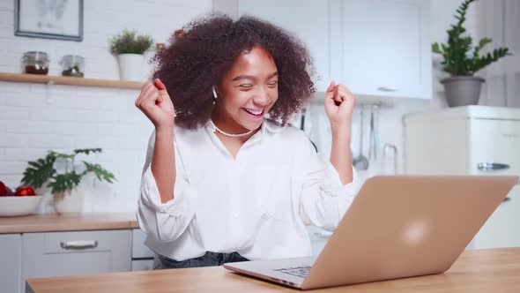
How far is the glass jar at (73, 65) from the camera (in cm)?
300.6
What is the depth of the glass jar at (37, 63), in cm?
293.0
